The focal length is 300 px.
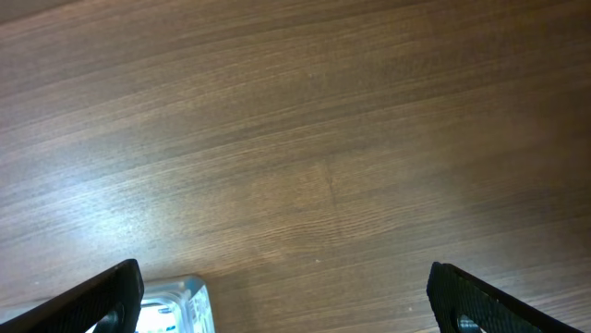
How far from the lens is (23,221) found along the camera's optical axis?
0.365 m

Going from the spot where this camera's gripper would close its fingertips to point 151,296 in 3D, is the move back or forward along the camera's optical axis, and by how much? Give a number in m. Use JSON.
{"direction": "forward", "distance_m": 0.199}

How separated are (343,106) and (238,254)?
0.713 ft

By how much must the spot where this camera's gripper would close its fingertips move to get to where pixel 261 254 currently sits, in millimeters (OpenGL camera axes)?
(-36, -71, -259)

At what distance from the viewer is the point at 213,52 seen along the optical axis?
1.222 ft

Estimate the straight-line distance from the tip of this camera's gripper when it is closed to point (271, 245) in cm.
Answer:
26.8

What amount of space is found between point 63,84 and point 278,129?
0.916 ft

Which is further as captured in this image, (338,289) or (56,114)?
(56,114)

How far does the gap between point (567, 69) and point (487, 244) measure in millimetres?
234

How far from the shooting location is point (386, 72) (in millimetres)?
365

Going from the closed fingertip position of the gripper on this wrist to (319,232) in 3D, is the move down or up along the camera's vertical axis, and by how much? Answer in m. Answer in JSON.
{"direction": "down", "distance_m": 0.044}

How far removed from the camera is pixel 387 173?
357 millimetres

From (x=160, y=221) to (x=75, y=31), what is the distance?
26.6cm

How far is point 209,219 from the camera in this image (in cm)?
35.9

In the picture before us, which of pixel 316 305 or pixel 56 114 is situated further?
pixel 56 114

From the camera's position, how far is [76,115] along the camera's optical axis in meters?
0.372

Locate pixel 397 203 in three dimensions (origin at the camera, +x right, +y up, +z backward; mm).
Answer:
(124, -44, -354)

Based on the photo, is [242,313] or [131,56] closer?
[242,313]

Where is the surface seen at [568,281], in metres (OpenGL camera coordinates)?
(0.318, -0.134, -0.343)

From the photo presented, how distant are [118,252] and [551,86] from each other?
0.561 meters

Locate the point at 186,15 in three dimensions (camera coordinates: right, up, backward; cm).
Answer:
(-13.4, 18.9, -37.6)

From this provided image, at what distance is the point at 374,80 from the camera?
365 millimetres

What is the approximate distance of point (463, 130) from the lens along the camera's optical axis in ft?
1.175

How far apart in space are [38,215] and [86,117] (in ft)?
0.438

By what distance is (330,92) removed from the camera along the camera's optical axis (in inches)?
14.40
